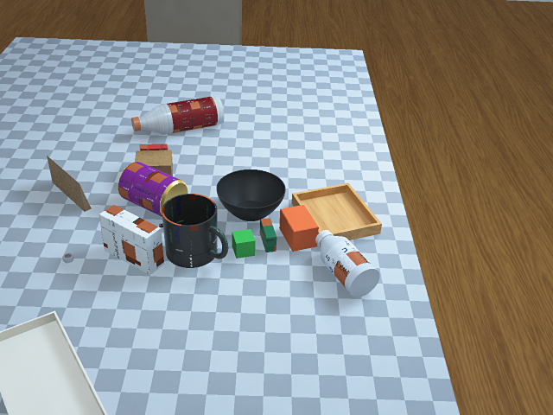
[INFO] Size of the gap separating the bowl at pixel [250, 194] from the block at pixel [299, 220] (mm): 11 mm
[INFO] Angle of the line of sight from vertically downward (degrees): 54 degrees
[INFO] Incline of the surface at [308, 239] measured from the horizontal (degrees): 90 degrees
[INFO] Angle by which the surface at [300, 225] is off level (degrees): 1 degree
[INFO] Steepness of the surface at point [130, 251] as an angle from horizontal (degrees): 90 degrees
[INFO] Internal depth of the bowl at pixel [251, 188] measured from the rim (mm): 50 mm
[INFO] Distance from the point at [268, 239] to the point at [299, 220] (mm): 66 mm
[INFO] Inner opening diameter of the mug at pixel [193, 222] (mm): 84 mm
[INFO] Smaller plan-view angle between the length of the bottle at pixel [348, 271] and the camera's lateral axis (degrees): 62 degrees
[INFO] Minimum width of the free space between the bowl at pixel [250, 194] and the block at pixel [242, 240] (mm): 35 mm
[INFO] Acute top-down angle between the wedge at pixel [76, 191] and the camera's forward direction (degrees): 44 degrees
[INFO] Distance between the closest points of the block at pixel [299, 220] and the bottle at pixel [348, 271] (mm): 10 mm
